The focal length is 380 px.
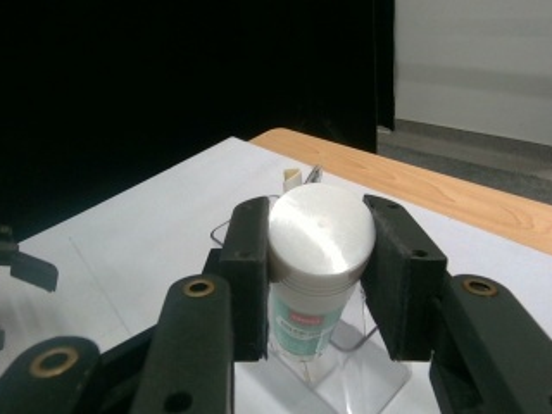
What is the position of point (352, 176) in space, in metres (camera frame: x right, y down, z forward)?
(0.105, -0.041, 0.512)

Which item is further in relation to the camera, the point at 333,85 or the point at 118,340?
the point at 333,85

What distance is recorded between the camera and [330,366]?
265 millimetres

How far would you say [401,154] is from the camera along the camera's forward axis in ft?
5.705

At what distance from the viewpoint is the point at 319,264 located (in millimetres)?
88

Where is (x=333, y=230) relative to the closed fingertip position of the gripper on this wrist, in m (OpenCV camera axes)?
(0.004, -0.001, -0.019)

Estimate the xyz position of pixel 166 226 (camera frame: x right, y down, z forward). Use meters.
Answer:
(-0.134, 0.024, 0.463)

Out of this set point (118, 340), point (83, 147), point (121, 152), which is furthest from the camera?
point (121, 152)

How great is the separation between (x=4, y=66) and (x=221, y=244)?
600 millimetres

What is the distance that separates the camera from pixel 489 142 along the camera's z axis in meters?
1.597

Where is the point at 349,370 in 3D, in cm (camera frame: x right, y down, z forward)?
(5.2, 11.4, 26.1)

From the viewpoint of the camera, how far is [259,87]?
3.699ft

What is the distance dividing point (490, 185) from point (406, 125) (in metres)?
0.585

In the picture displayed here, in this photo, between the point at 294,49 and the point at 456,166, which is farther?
the point at 456,166

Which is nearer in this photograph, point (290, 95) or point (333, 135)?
point (290, 95)

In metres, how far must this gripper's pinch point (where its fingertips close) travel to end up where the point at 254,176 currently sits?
0.416

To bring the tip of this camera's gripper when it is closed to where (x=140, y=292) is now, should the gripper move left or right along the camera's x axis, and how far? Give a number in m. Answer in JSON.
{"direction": "left", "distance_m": 0.146}

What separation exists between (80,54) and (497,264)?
828 millimetres

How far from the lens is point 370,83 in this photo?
1423 millimetres

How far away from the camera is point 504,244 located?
334mm

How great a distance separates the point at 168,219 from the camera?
0.473 m

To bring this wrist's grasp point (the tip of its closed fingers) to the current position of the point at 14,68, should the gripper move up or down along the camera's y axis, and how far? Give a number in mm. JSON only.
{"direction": "up", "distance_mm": 266}

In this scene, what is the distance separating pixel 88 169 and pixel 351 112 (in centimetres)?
97.0

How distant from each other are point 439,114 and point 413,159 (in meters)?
0.260

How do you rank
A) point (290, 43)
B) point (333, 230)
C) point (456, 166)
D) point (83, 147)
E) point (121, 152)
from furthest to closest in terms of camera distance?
point (456, 166) > point (290, 43) > point (121, 152) > point (83, 147) > point (333, 230)

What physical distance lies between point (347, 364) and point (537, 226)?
0.839 feet

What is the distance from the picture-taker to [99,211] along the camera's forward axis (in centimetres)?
52.4
